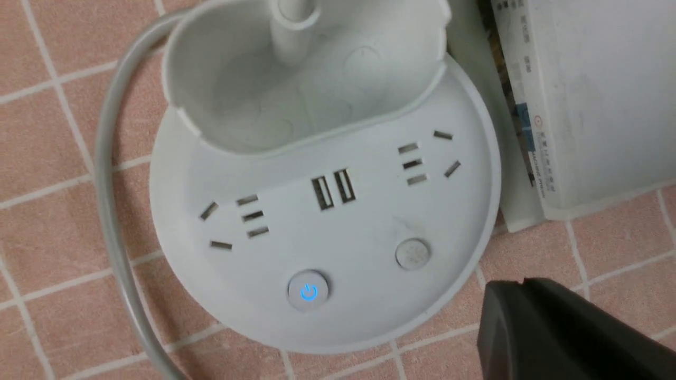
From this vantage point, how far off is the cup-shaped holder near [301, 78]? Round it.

0.18 m

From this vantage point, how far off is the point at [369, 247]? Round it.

0.18 m

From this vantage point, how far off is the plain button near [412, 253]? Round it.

0.19 m

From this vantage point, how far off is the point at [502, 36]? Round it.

0.19 m

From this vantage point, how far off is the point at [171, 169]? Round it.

0.17 m

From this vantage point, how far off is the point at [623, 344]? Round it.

0.09 m

